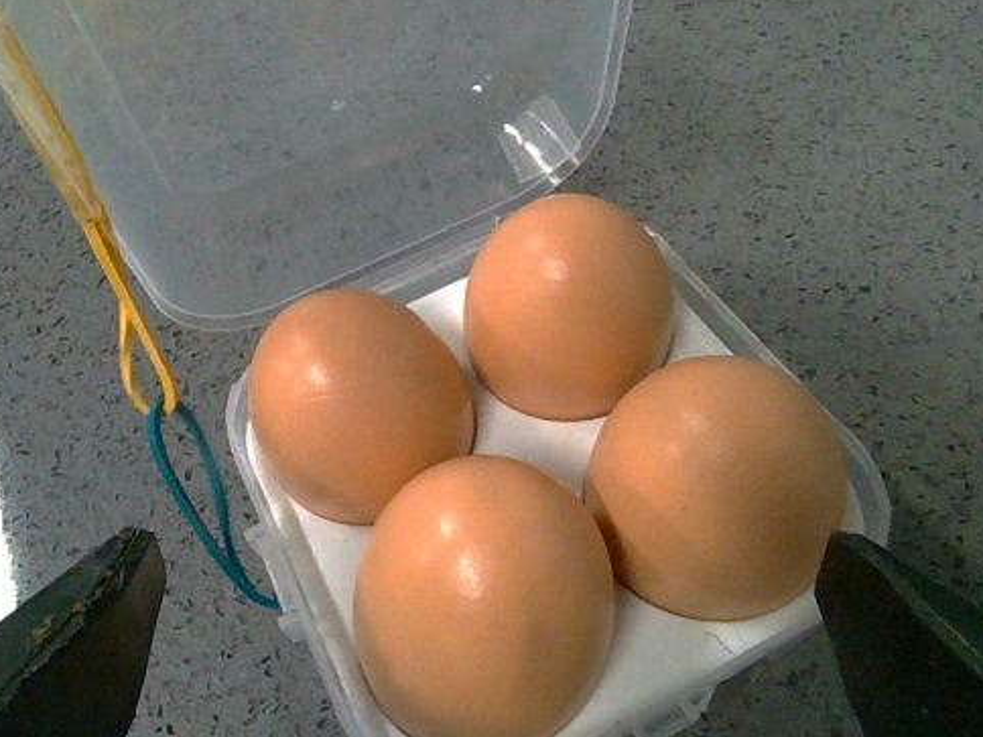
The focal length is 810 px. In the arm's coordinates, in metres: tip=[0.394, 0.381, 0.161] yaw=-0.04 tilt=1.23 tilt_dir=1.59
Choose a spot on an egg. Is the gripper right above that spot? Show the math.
Egg: pixel (488, 595)
Going straight down, the gripper lands at: (482, 604)
Gap right in the image ~ 0.001 m
Gap up in the image ~ 0.001 m
Image right, in the arm's axes = (cos(yaw), sin(yaw)) = (cos(-0.04), sin(-0.04)) = (0.999, -0.040)
Image up, in the arm's axes = (-sin(yaw), cos(yaw)) = (0.040, 0.999)
Move = gap right * image right + gap up * image up = 0.001 * (0.999, -0.040) + 0.001 * (0.040, 0.999) = (0.001, 0.001) m
Goal = tip + move = (0.394, 0.381) + (0.001, 0.001) = (0.395, 0.382) m
Distance to move = sqrt(0.001**2 + 0.001**2) = 0.001 m
Lined up (within 0.02 m)? 0.001 < 0.02, so yes
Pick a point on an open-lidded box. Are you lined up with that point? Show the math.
Open-lidded box: pixel (683, 671)
Going straight down, the gripper lands at: (482, 604)
Gap right in the image ~ 0.029 m
Gap up in the image ~ -0.003 m
Image right, in the arm's axes = (cos(yaw), sin(yaw)) = (cos(-0.04), sin(-0.04)) = (0.999, -0.040)
Image up, in the arm's axes = (-sin(yaw), cos(yaw)) = (0.040, 0.999)
Move = gap right * image right + gap up * image up = 0.029 * (0.999, -0.040) + (-0.003) * (0.040, 0.999) = (0.029, -0.004) m
Goal = tip + move = (0.394, 0.381) + (0.029, -0.004) = (0.423, 0.377) m
Distance to move = sqrt(0.029**2 + (-0.004)**2) = 0.029 m
Lined up (within 0.02 m)? 0.029 >= 0.02, so no
